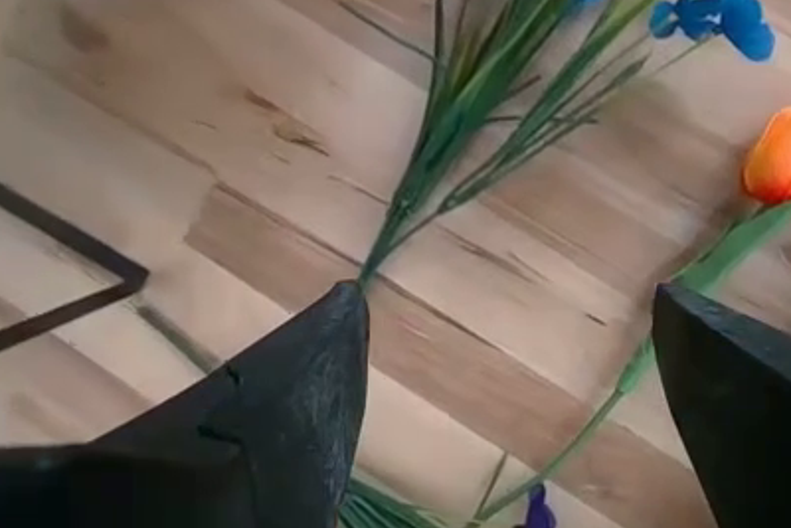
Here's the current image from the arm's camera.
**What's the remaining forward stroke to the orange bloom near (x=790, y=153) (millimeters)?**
About 145 millimeters.

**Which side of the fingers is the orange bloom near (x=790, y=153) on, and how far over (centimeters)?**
11.8 centimeters to the right.

